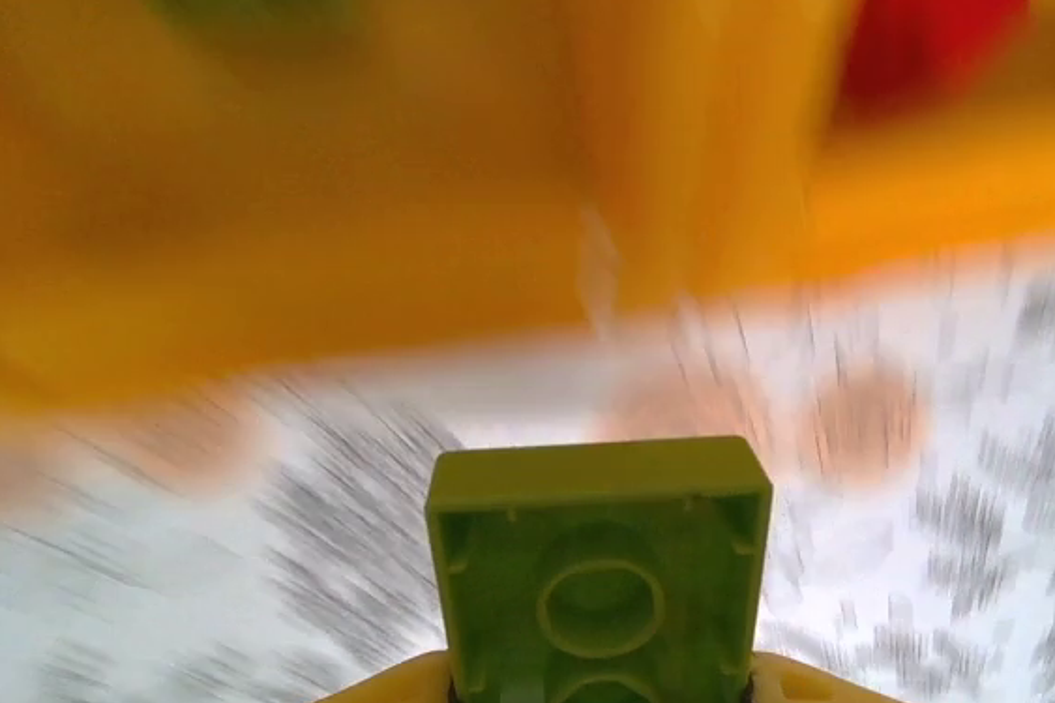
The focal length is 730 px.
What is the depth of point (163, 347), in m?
0.14
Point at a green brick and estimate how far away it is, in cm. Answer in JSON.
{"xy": [600, 565], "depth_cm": 7.1}
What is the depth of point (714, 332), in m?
0.16
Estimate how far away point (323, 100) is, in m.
0.14
